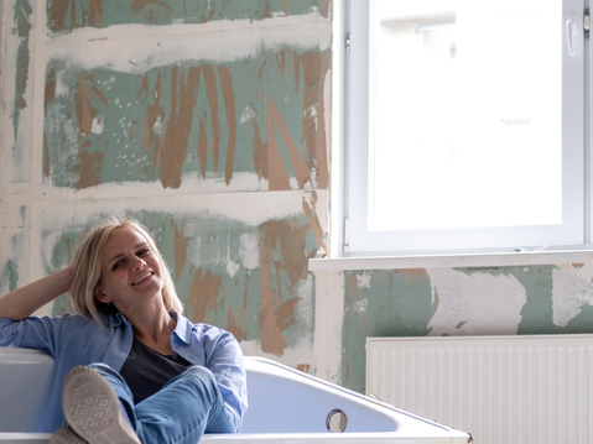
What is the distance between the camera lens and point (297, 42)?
4.29m

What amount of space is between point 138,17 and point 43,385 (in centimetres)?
212

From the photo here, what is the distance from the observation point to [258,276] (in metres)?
4.20

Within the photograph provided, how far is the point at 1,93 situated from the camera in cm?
463

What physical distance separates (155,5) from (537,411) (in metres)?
2.12

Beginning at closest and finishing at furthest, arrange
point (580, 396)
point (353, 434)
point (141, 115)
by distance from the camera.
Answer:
1. point (353, 434)
2. point (580, 396)
3. point (141, 115)

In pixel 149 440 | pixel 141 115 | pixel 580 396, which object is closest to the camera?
pixel 149 440

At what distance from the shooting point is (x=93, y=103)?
452cm

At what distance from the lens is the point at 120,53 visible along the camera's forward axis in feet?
14.8

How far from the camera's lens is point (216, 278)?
4253 millimetres

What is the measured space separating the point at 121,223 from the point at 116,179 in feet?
5.54

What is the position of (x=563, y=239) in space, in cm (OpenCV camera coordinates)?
(91, 6, 394)

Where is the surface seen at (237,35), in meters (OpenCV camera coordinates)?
(-0.22, -0.70, 4.37)

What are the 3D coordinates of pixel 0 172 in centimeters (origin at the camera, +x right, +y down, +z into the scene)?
(-118, -20, 458)

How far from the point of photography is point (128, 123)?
4457 mm

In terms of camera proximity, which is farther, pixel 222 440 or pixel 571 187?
pixel 571 187

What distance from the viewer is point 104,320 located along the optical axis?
8.79ft

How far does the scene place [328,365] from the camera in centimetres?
408

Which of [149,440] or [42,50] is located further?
[42,50]

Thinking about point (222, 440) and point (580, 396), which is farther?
point (580, 396)

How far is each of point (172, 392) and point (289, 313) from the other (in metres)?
2.06

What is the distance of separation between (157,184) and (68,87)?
57 cm

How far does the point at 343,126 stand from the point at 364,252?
1.57ft
